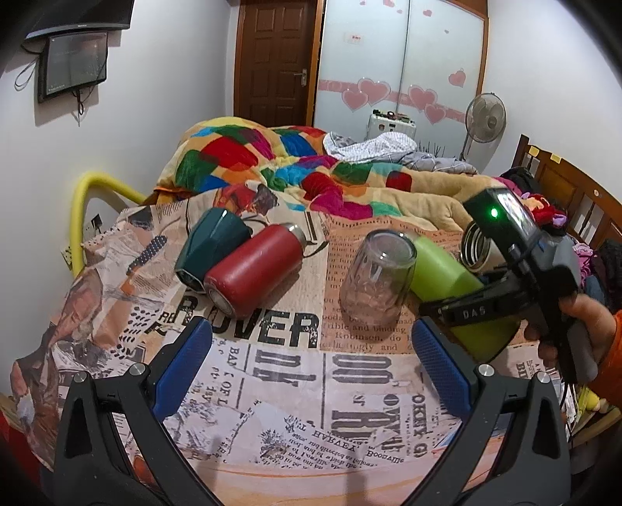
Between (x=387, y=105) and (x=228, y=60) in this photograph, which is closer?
(x=387, y=105)

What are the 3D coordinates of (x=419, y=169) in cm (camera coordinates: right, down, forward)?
(36.8, -28.0, 72.7)

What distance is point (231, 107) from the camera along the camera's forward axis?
231.1 centimetres

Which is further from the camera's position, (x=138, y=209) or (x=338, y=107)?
(x=338, y=107)

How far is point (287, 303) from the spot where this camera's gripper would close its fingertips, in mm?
136

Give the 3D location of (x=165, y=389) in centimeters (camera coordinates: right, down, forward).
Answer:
(-5.1, 4.8, 6.2)

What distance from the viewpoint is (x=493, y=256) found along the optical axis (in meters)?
0.260

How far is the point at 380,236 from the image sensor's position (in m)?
0.227

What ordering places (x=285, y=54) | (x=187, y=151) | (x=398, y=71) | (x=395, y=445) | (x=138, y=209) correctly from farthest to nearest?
(x=285, y=54) > (x=398, y=71) > (x=187, y=151) > (x=138, y=209) > (x=395, y=445)

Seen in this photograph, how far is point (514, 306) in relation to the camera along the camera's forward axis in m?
0.124

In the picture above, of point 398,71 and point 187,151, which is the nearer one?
point 187,151

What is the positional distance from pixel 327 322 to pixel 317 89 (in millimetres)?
2051

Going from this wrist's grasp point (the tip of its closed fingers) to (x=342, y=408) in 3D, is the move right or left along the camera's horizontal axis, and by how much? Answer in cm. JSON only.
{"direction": "right", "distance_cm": 2.7}

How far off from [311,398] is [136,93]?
1.667 m

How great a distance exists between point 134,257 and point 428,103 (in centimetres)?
228.3

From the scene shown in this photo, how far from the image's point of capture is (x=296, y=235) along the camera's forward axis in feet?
0.929

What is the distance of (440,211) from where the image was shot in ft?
1.916

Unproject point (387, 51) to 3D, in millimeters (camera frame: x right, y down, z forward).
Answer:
(637, -1663, 1405)

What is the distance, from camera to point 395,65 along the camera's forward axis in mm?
1475

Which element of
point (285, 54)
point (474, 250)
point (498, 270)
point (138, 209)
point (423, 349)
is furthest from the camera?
point (285, 54)

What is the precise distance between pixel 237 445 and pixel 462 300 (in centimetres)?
22.9

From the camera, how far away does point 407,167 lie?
2.453 feet

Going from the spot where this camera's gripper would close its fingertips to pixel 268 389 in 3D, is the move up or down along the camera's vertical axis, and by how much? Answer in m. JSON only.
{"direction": "down", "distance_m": 0.089}

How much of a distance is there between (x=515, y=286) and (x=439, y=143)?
224.1cm

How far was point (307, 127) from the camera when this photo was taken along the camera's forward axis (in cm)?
100.9

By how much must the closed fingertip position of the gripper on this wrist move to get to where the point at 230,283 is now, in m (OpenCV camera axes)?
(-0.074, -0.005, 0.078)

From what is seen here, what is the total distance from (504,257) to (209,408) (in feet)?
0.902
